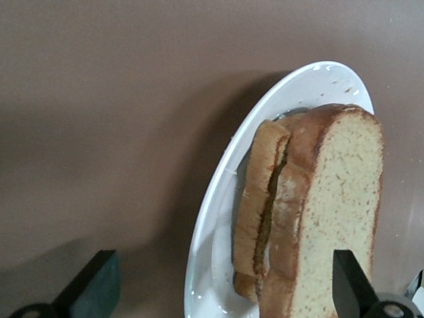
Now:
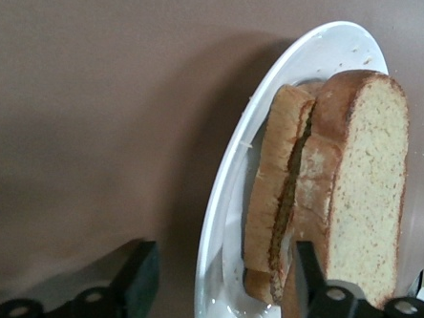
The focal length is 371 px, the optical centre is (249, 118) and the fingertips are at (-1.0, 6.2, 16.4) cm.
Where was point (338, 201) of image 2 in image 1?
[307, 220]
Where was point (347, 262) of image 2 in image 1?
[317, 270]
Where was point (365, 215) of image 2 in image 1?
[336, 230]
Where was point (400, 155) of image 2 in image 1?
[374, 175]
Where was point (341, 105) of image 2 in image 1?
[311, 140]
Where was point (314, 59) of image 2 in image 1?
[295, 94]
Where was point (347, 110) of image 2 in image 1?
[315, 144]
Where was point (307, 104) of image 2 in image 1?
[283, 138]
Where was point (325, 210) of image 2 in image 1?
[294, 229]
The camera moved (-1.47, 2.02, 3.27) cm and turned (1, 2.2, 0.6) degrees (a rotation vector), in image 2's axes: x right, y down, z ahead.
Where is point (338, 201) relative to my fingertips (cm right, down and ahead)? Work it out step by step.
Match in image 1: (307, 220)
Lens distortion: small
Without the rotation = (307, 220) rotated by (-1, -2.2, -0.6) degrees = (294, 226)
Shift in x = 294 - 338 = -44 px
Pixels from centre = 294 - 249 = 45 px
Depth = (focal length * move right - pixels from centre * move ahead) / shift = (371 * (-1.47) - 45 * 3.27) / (-44) = (-545.37 - 147.15) / (-44) = -692.52 / (-44) = 15.7 cm
Right of the camera = (x - centre x) * depth / focal length = (338 - 249) * 15.7 / 371 = 3.8 cm
Down from the camera = (y - centre y) * depth / focal length = (201 - 118) * 15.7 / 371 = 3.5 cm
Offset = (right, down, depth) - fingertips = (3.8, 3.5, 15.7) - (-1.0, 6.2, 16.4) = (4.8, -2.7, -0.7) cm
Between the fingers? no
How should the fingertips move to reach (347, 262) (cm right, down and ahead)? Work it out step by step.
Match in image 1: (317, 270)
Lens distortion: small
Without the rotation = (317, 270) rotated by (-1, -2.2, -0.6) degrees = (304, 276)
Shift in x = 304 - 347 = -43 px
Pixels from centre = 304 - 249 = 55 px
Depth = (focal length * move right - pixels from centre * move ahead) / shift = (371 * (-1.47) - 55 * 3.27) / (-43) = (-545.37 - 179.85) / (-43) = -725.22 / (-43) = 16.9 cm
Right of the camera = (x - centre x) * depth / focal length = (347 - 249) * 16.9 / 371 = 4.5 cm
Down from the camera = (y - centre y) * depth / focal length = (262 - 118) * 16.9 / 371 = 6.6 cm
Offset = (right, down, depth) - fingertips = (4.5, 6.6, 16.9) - (-1.0, 6.2, 16.4) = (5.5, 0.4, 0.5) cm
Between the fingers? no
